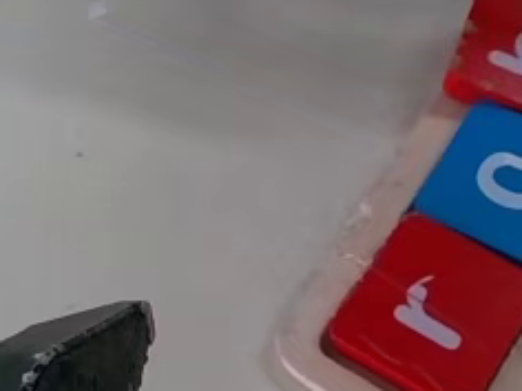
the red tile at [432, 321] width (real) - 3.1 centimetres
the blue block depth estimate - 17.7 centimetres
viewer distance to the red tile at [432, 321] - 16.5 centimetres
